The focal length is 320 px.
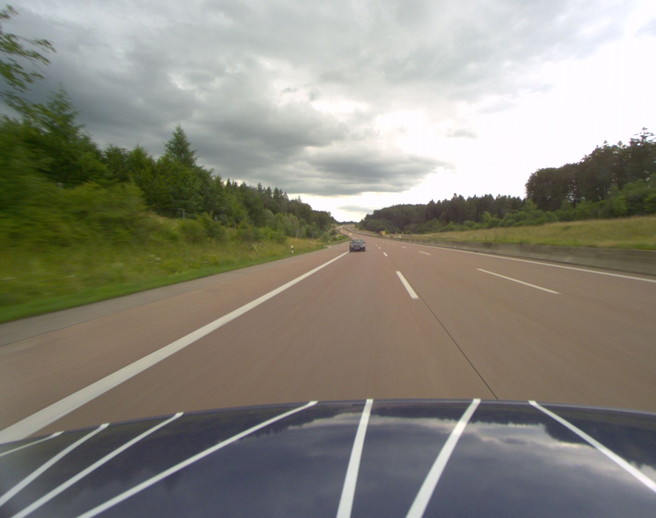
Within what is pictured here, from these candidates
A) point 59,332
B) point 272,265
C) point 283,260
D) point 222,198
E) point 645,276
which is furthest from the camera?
point 222,198

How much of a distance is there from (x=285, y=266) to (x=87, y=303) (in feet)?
35.2

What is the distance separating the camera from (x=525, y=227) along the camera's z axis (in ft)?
228

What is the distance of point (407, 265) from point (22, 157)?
16.9 metres

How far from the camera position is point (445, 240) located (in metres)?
40.3

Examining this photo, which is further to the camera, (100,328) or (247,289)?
(247,289)

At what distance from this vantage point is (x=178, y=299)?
10.0m

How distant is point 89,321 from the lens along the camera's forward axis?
7797 millimetres

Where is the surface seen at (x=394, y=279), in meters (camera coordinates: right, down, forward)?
(2.67, 0.77, 12.02)

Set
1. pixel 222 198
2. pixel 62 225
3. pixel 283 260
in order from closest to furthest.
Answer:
pixel 62 225 < pixel 283 260 < pixel 222 198

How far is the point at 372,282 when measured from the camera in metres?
11.5

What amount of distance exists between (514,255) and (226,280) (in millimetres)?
17289

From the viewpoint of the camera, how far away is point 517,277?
433 inches

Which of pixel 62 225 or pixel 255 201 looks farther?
pixel 255 201

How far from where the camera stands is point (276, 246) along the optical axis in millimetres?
38297

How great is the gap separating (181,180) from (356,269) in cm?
2819

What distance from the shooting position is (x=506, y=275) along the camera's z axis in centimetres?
1162

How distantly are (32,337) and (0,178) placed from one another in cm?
939

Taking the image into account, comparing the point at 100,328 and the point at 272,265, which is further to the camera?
the point at 272,265

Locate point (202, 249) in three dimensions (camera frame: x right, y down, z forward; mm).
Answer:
(-8644, -717, 24094)

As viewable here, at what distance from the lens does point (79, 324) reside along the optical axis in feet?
24.9

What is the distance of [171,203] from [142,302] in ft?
94.8

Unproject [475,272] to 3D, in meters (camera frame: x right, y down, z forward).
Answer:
(6.38, 0.57, 12.85)
